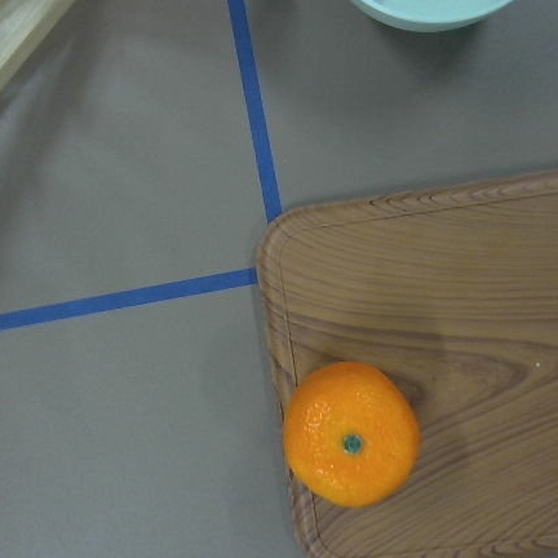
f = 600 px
Query: Measure the orange seen at <351, 438> to the tray seen at <523, 305>, straight line.
A. 8cm B. 13cm
Result: B. 13cm
Query: i wonder if the orange is wider than 10cm
A. No B. Yes
Result: A. No
Query: Of the orange and the tray, which one is farther from the camera?
A. the orange B. the tray
Result: B. the tray
